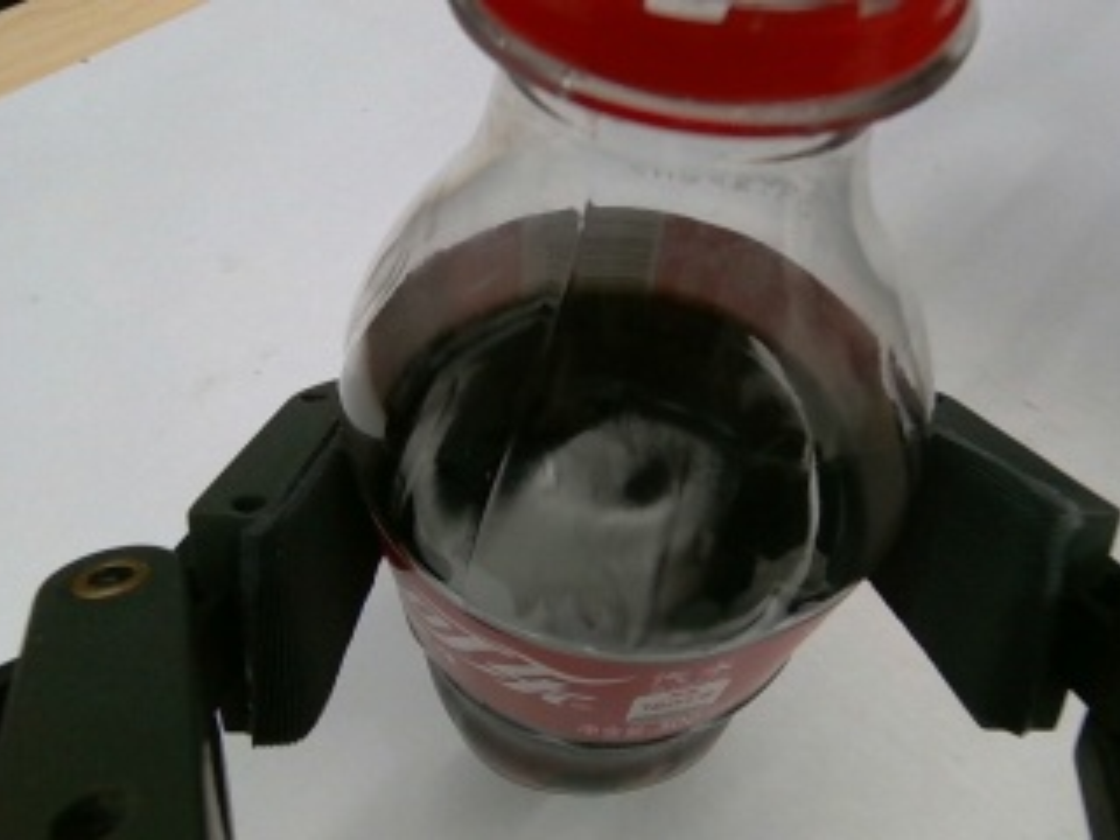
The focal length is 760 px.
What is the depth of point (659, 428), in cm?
6.9
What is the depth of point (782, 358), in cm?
6.9
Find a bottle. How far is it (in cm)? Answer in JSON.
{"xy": [635, 386], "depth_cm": 6.8}
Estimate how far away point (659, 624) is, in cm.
7.3
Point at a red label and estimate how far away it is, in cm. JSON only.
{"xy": [589, 698], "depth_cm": 8.4}
